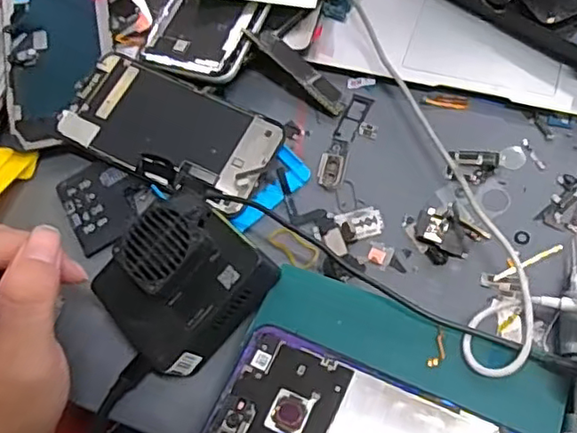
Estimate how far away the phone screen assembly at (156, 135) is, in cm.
39.5
